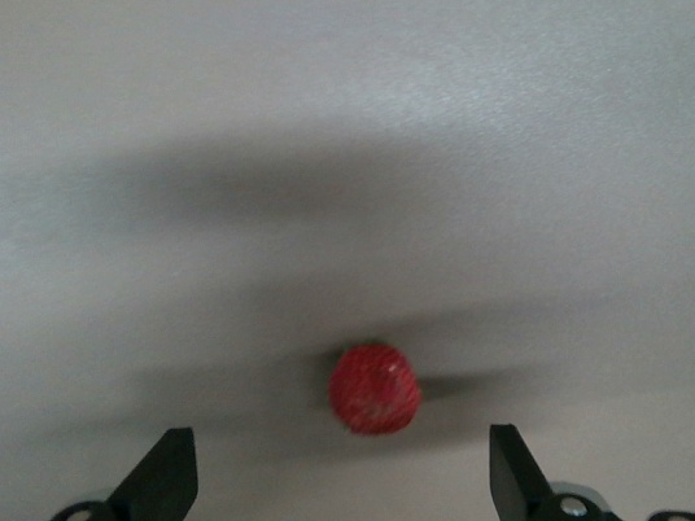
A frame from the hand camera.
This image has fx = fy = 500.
Q: distance camera the strawberry at pixel (374, 390)
Measure in cm. Round it.
A: Approximately 17cm
Q: 8cm — is point (62, 115) closer than that to the camera? Reply YES or NO.
A: NO
Q: depth from camera for point (149, 9)
Measure in cm. Round it.
A: Approximately 16cm
Q: I'm wondering how far the strawberry at pixel (374, 390) is from point (149, 9). Measure in cm. Round it.
A: Approximately 14cm
Q: Could you check which is nearer to the camera, point (272, 455) or point (613, 233)?
A: Point (613, 233)
Q: Measure how far point (62, 115) and point (272, 455) are from each other. Measure in cm. Round it.
A: Approximately 14cm
Q: What's the depth of point (88, 73) in this frame, in cm? Round it.
A: Approximately 17cm
